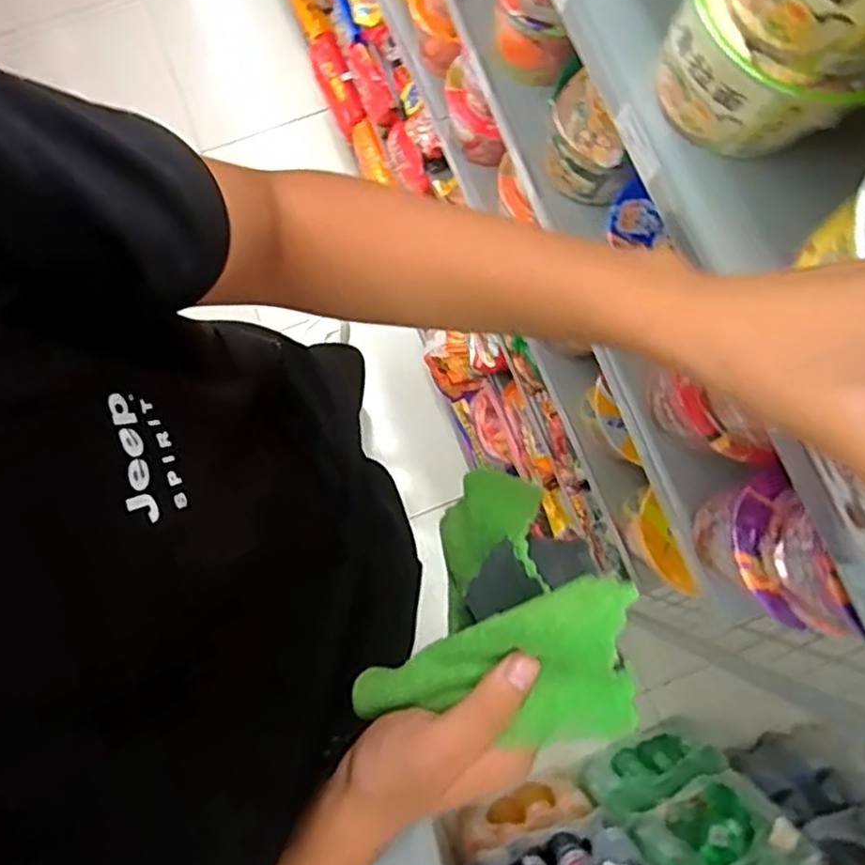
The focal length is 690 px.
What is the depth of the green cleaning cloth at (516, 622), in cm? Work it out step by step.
Edges: (352, 686), (634, 686)
Physical span ~ 15.1 cm
Span in the image = 634 - 352 = 282 px
Depth = focal length * physical span / span in the image = 690 * 15.1 / 282 = 36.9 cm
